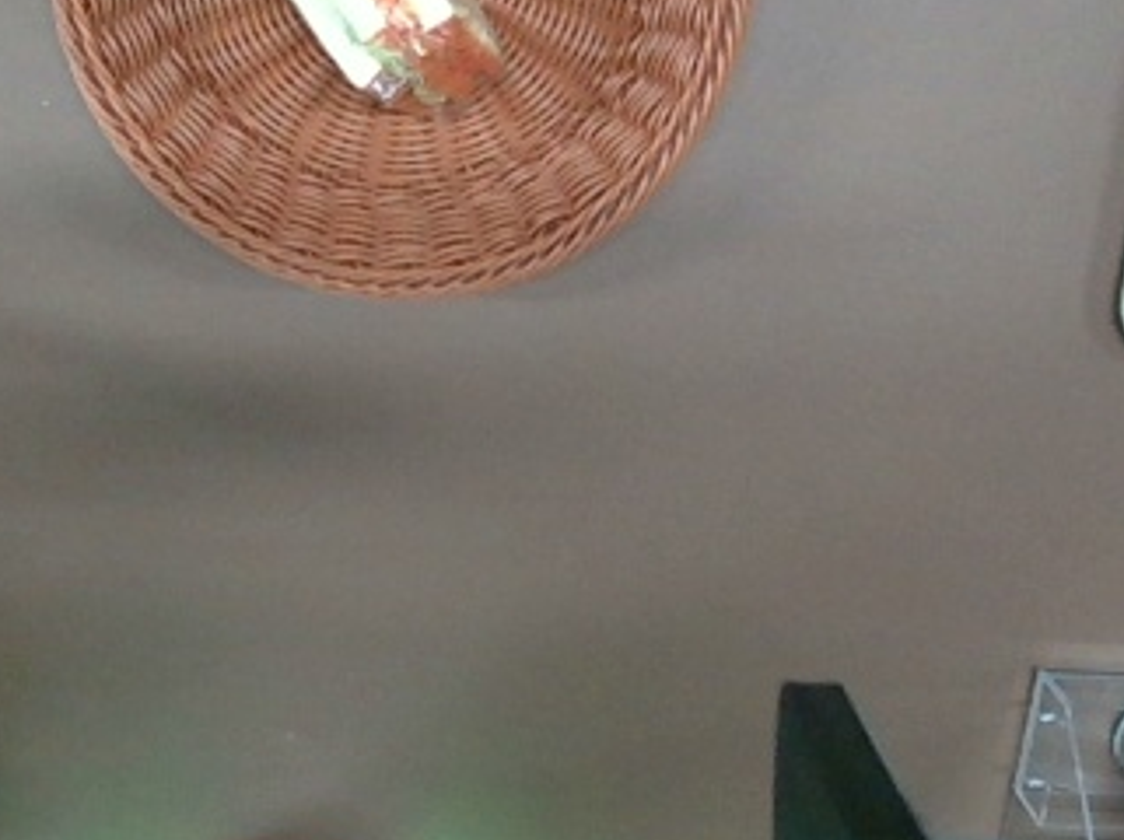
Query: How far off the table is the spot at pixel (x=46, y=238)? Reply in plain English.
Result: The spot at pixel (x=46, y=238) is 0mm above the table.
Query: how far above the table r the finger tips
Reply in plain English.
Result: To bring its tips level with the table, the hand must descend 493mm.
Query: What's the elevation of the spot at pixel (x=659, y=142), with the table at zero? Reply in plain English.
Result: Measured up from the table, the spot at pixel (x=659, y=142) is at 53mm.
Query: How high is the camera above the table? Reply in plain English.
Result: The lens's height over the table is 636mm.
